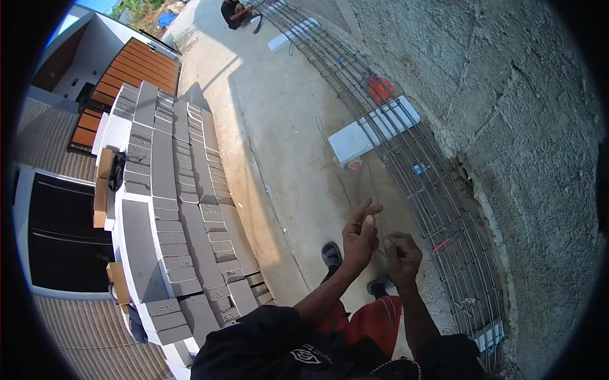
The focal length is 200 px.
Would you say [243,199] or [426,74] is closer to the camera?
[426,74]

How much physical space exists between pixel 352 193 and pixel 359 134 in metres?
0.387

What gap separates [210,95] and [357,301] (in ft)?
9.032

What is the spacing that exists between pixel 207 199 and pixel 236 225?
327 mm

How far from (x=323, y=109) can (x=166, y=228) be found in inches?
52.52

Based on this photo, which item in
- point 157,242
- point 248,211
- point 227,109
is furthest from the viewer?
point 227,109

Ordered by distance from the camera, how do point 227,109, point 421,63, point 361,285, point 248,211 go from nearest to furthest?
point 421,63, point 361,285, point 248,211, point 227,109

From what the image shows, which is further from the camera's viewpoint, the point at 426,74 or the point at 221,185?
the point at 221,185

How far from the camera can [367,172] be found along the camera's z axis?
3.942 ft

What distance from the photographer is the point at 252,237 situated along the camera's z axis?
4.932 feet

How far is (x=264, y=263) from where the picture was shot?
1.439m

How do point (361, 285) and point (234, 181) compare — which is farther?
point (234, 181)

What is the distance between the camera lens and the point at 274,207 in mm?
1484

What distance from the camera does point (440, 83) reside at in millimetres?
638

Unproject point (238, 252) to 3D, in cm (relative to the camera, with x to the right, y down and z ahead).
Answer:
(-55.4, 48.0, 134.1)

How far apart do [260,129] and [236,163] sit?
14.88 inches

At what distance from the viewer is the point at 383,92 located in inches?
46.17

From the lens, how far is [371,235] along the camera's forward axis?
334 millimetres

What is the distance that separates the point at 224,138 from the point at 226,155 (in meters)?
0.212

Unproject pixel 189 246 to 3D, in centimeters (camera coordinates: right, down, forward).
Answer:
(-74.9, 35.9, 99.0)

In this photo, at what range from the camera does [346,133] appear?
125.5cm

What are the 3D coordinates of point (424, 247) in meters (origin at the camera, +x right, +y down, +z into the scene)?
(0.692, 0.363, 1.021)

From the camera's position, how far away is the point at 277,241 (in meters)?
1.421
